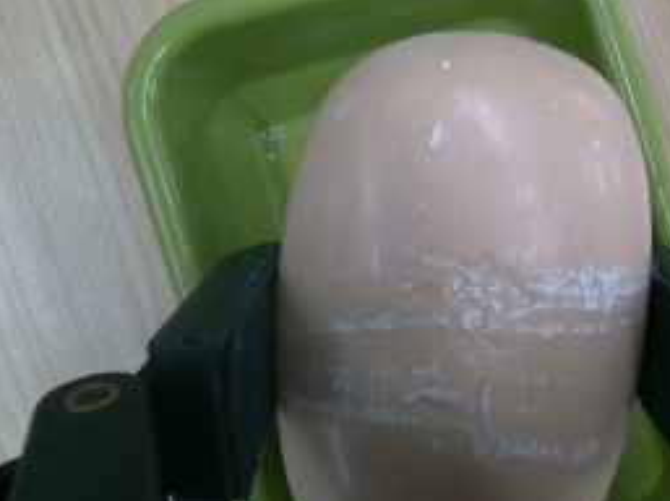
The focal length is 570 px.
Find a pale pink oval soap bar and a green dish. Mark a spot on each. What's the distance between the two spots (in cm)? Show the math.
Pale pink oval soap bar: pixel (465, 254), depth ≈ 7.6 cm
Green dish: pixel (241, 63), depth ≈ 11.4 cm
Difference in the image plane ≈ 5.8 cm
Depth difference = 11.4 - 7.6 = 3.8 cm
Distance = √(difference in the image plane² + depth difference²) = √(5.8² + 3.8²) = 6.9 cm
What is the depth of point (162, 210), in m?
0.098
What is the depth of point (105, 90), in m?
0.133
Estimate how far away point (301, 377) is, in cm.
8.6
